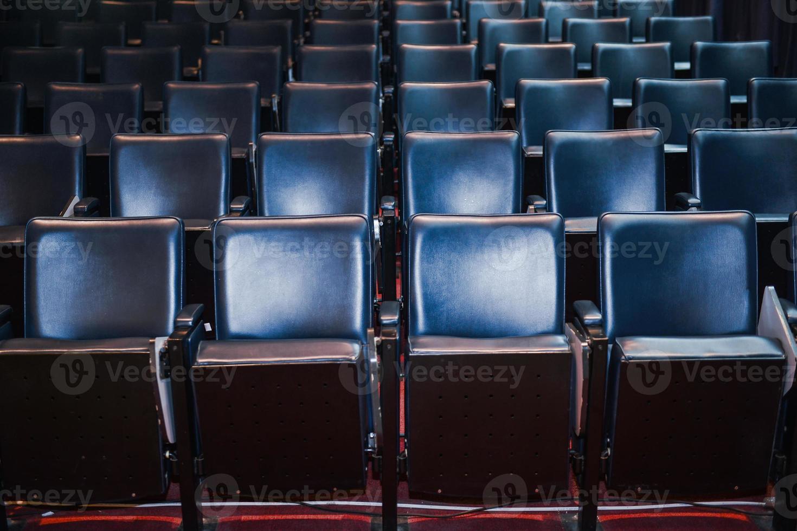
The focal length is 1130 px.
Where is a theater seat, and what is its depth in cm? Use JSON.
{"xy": [686, 355], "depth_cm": 307.9}
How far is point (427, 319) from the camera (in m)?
3.410
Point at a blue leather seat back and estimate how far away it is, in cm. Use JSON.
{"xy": [293, 277], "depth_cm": 341.1}
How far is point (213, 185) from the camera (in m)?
4.176
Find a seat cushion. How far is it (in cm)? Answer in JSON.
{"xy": [696, 348], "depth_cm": 310.9}
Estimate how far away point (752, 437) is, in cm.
314.0
